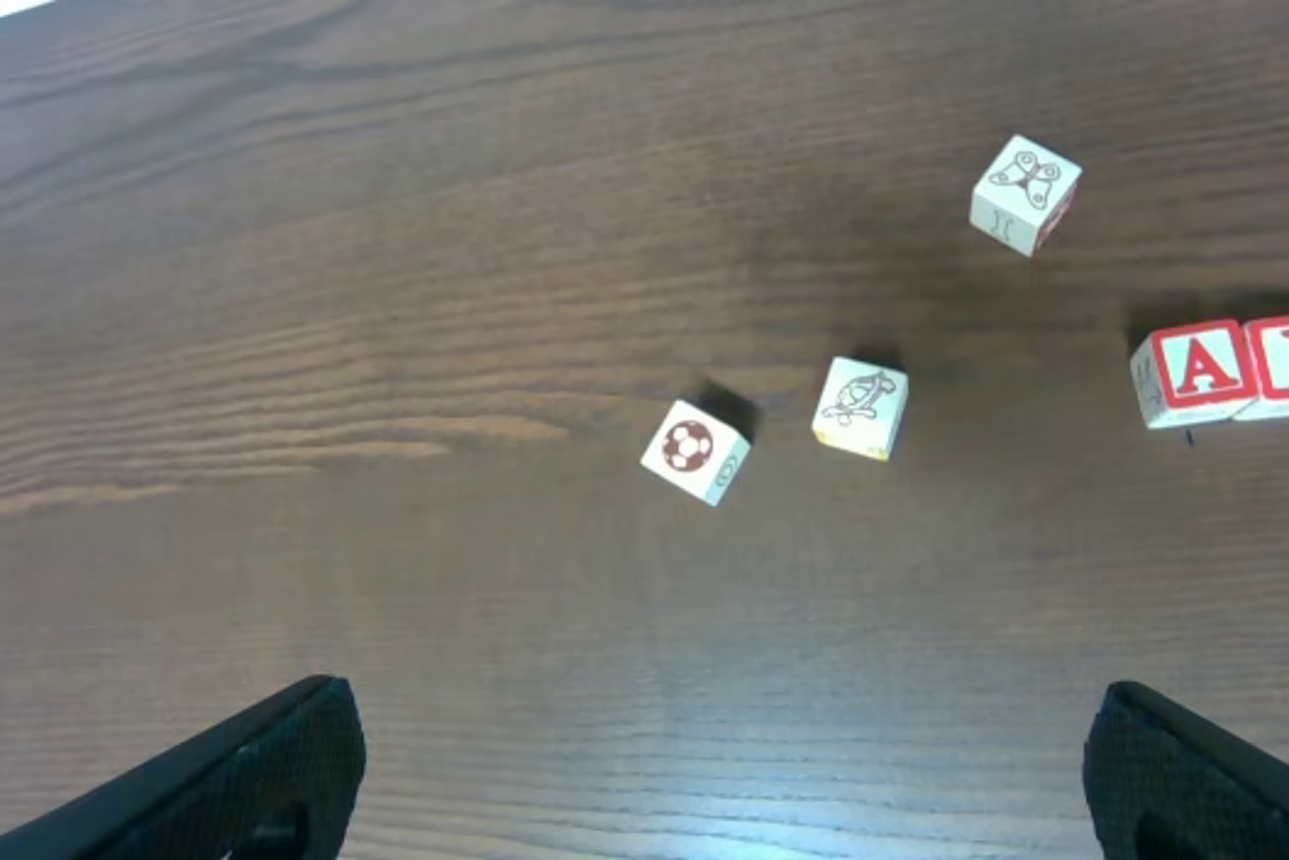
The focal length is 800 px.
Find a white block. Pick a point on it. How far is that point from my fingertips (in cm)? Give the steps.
Where the fingertips would meet: at (709, 721), depth ≈ 9.5 cm
White block: at (696, 453), depth ≈ 31.5 cm
Forward = object depth - fingertip depth = 31.5 - 9.5 = 22.0 cm
Right of the fingertips ≈ -0.7 cm
Down from the fingertips ≈ -2.9 cm
Distance = √(forward² + right² + down²) = √(22.0² + (-0.7)² + (-2.9)²) = 22.2 cm
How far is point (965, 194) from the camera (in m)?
0.344
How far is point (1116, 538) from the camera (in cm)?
30.0
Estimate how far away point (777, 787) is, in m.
0.310
